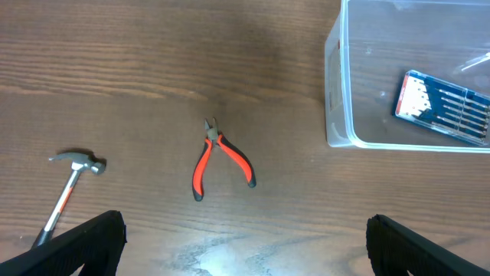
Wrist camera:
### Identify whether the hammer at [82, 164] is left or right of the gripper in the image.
Easy: left.

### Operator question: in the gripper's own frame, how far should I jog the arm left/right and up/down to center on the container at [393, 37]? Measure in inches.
It's 8.9 in right and 1.7 in up in the gripper's frame.

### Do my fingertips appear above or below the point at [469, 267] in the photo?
The fingertips appear above the point at [469, 267] in the photo.

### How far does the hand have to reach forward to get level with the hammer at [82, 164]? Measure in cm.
That'd be 20.0 cm.

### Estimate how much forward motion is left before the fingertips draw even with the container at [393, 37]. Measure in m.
Approximately 0.335 m.

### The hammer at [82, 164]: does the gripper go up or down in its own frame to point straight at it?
In the tool frame, the vertical direction toward the hammer at [82, 164] is down.

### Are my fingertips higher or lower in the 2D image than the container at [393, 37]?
The fingertips are lower in the 2D image.

